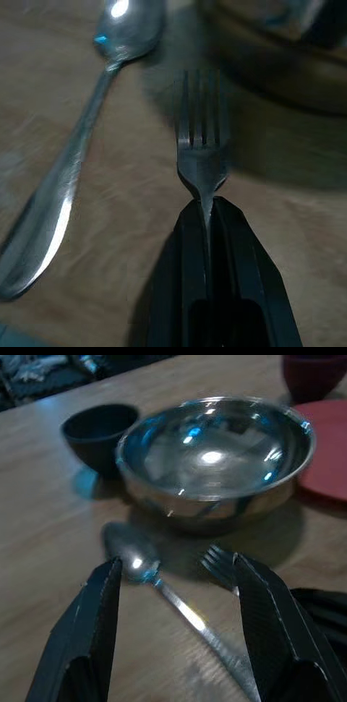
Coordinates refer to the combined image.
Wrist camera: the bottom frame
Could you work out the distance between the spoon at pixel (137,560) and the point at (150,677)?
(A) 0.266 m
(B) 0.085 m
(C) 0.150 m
B
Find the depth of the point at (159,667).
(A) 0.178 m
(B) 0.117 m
A
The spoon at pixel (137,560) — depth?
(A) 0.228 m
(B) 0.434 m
A
